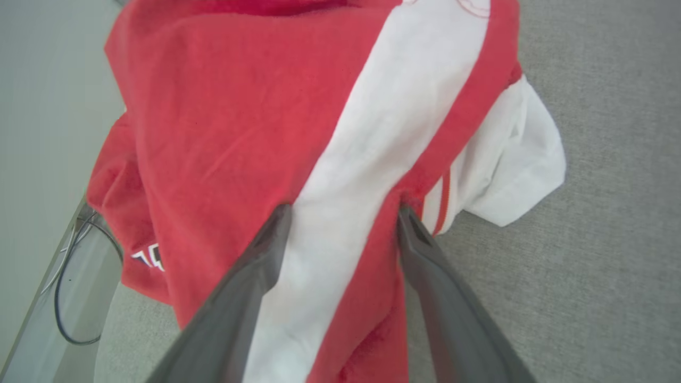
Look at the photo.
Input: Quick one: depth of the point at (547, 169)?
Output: 0.117 metres.
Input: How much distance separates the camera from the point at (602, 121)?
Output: 0.132 metres.
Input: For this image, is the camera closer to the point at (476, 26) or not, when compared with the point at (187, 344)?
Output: Nope.
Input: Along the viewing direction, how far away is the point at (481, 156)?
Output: 0.118 metres.
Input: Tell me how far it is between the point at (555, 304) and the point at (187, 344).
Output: 0.145 metres.
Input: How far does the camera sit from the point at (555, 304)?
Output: 0.114 metres.
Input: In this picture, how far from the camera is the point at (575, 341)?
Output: 0.108 metres.
